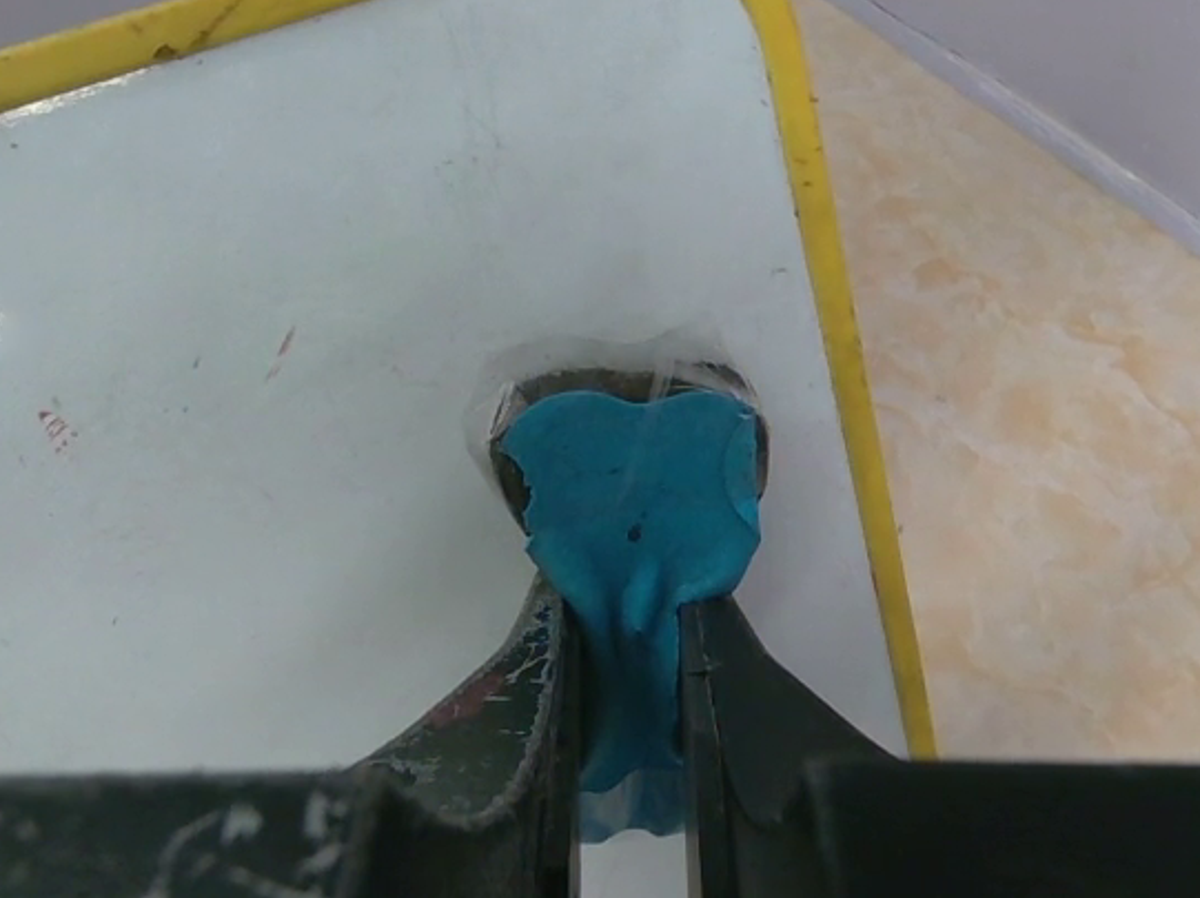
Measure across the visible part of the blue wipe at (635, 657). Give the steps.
True span: about 5.3 cm
Edges: (627, 402), (641, 827)
Span in pixels = sqrt((641 - 627)^2 + (827 - 402)^2) = 425 px
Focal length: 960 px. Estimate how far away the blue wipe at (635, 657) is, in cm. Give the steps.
Depth = focal length * true span / span in pixels = 960 * 5.3 / 425 = 12.0 cm
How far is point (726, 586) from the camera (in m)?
0.124
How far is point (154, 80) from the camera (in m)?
0.112
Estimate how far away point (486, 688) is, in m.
0.096
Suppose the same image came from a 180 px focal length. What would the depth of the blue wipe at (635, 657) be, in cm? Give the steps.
Depth = focal length * true span / span in pixels = 180 * 5.3 / 425 = 2.2 cm
